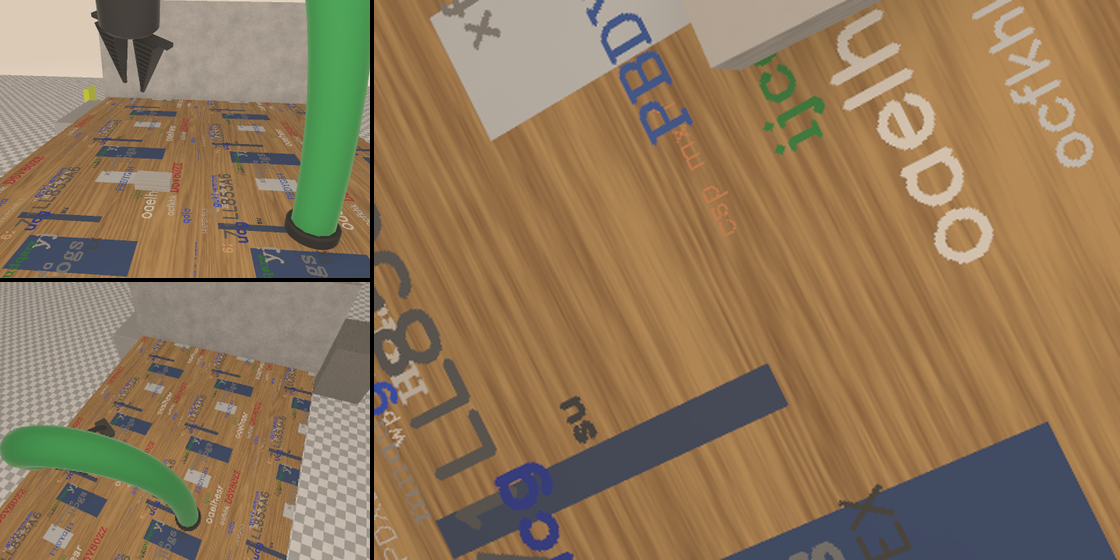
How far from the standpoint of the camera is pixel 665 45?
392 millimetres

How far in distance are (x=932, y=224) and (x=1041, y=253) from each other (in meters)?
0.04

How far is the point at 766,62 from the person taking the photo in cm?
38.1

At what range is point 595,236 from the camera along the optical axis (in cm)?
41.2

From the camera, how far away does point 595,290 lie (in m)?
0.41

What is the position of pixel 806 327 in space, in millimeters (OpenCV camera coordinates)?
(21, 17, 391)

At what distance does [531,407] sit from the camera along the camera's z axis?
0.43 meters

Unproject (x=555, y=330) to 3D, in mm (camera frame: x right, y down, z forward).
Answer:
(-70, 18, 423)

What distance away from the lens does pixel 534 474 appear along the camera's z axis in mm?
435

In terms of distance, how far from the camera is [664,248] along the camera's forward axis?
0.40 metres

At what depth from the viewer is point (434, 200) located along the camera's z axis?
1.415 ft

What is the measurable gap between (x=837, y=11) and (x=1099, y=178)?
98 mm

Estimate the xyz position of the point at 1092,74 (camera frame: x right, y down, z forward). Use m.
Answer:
(0.108, -0.064, 0.347)

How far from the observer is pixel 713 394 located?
1.333 feet
